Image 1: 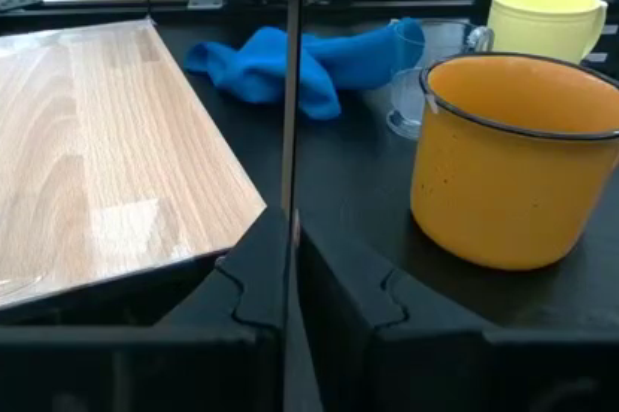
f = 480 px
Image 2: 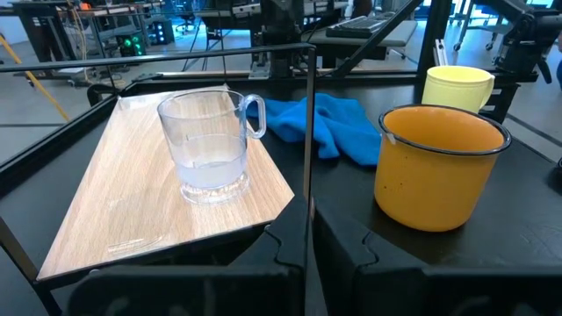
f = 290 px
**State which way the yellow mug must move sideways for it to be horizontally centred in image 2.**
left

